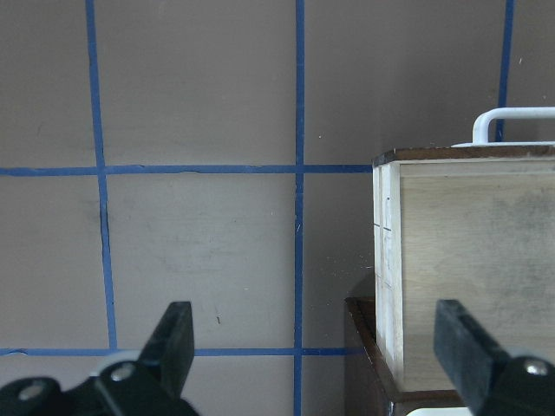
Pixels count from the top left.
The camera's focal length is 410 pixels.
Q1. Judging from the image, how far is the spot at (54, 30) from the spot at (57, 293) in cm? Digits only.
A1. 31.5

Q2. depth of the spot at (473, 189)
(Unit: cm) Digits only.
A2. 36.7

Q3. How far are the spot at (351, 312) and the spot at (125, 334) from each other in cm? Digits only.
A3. 28.8

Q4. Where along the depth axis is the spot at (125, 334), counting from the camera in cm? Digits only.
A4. 51.7

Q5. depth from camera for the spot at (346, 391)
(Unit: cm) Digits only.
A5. 51.0

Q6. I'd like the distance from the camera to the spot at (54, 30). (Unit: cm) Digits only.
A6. 46.1

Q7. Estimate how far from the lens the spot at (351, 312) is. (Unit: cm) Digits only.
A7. 46.5

